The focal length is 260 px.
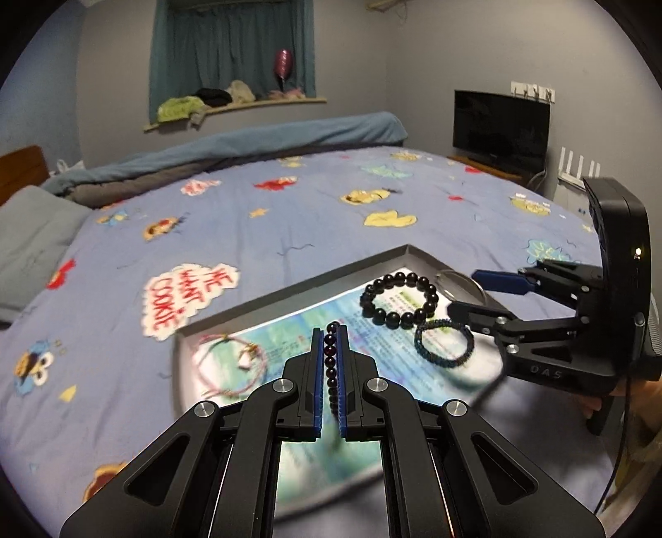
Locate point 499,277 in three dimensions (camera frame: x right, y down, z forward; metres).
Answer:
(0.142, 0.004, 0.182)

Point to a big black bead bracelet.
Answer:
(399,300)

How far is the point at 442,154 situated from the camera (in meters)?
1.772

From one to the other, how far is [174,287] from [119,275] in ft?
0.545

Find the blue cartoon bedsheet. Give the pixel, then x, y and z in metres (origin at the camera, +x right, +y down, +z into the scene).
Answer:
(269, 224), at (-0.118, -0.095, 0.474)

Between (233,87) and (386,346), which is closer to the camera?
(386,346)

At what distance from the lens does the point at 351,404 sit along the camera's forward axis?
0.229 feet

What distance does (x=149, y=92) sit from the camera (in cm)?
123.3

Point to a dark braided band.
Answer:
[445, 344]

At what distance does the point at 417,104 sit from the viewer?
1799mm

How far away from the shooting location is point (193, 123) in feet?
5.190

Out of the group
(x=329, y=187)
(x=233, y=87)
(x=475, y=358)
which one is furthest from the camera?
(x=233, y=87)

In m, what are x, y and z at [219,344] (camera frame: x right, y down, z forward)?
(-0.115, 0.073, 0.238)

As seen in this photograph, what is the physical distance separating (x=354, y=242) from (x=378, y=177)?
15.11 inches

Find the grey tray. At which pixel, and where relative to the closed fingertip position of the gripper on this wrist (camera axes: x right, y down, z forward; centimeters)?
(290, 296), offset (-4.3, -1.1, 13.4)

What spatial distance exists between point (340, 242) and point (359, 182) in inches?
13.32

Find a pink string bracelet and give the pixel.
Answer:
[230, 366]

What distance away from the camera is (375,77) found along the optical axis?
6.358 feet

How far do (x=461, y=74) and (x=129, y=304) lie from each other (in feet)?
7.337

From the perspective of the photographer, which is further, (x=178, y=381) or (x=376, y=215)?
(x=376, y=215)

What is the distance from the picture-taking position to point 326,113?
203.1 centimetres

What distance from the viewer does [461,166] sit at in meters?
0.834
